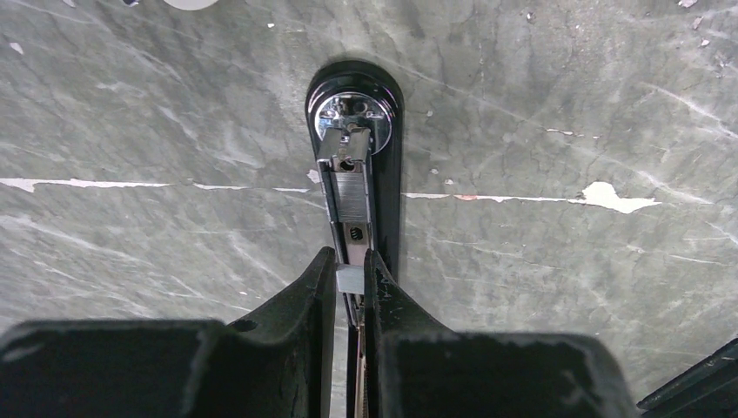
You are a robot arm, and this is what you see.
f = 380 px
**Could you estimate how far the surface at (61,125) is from the camera?**
16.7 cm.

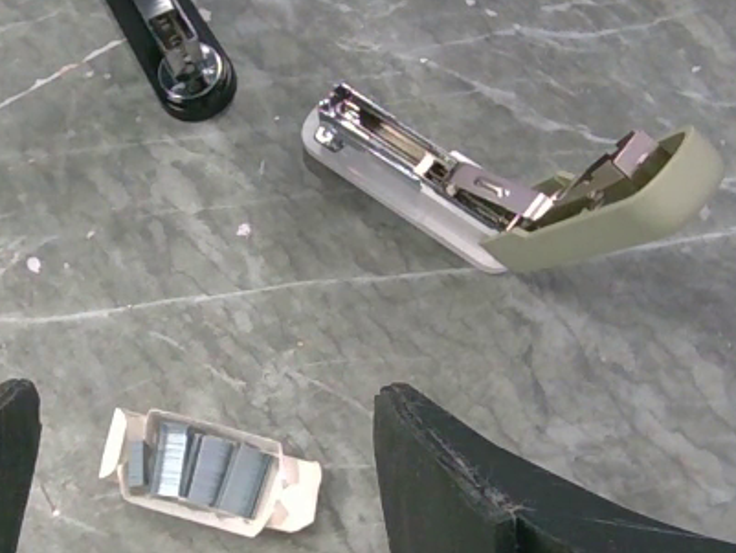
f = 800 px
**Could you estimate how far the surface at (441,331) is from the camera?**
32.5 cm.

